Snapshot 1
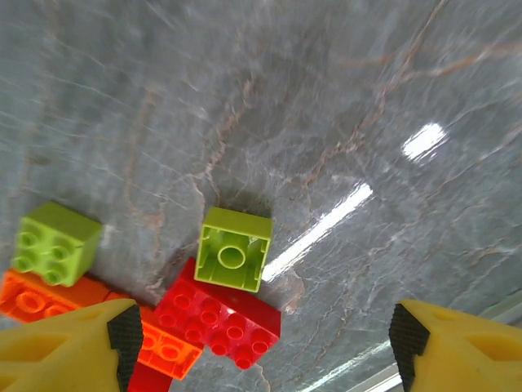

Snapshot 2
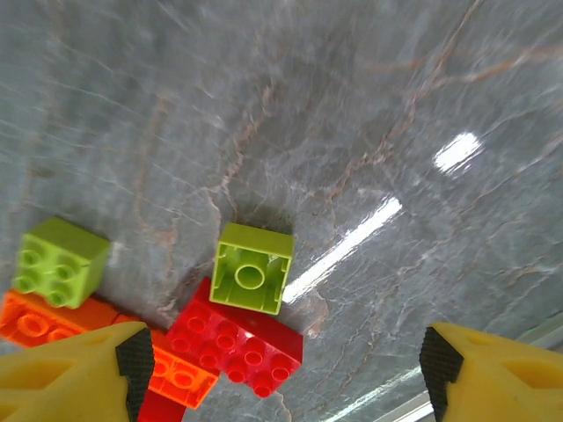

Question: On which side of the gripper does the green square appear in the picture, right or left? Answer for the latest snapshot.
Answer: left

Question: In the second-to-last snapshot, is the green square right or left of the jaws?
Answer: left

